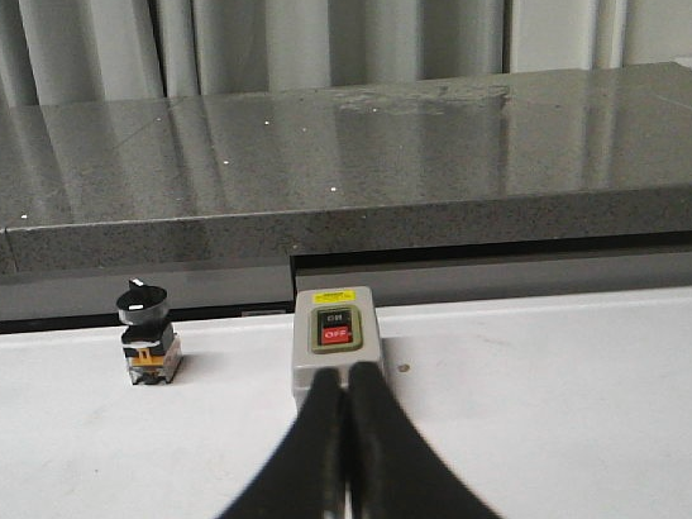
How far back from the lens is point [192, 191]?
56.2 centimetres.
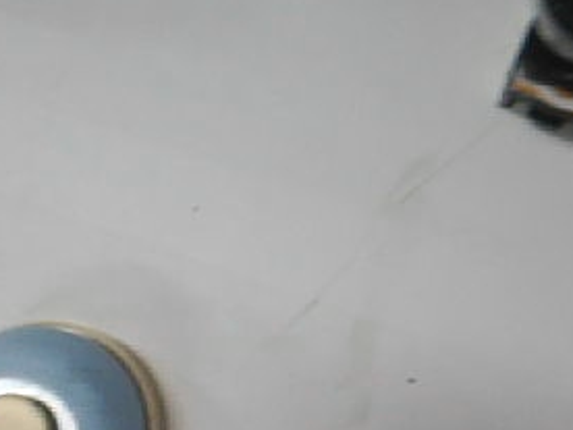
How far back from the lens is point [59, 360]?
26.4 centimetres.
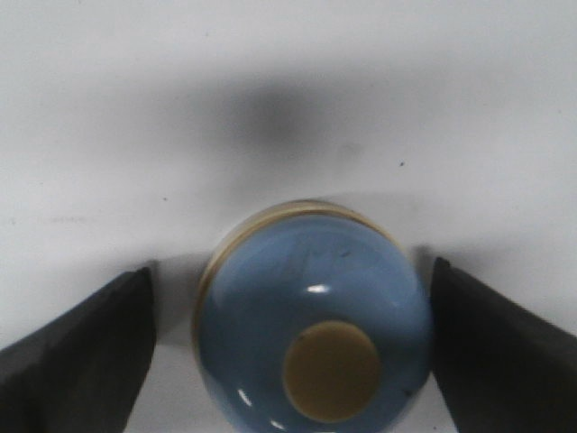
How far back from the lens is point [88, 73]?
12.5 centimetres.
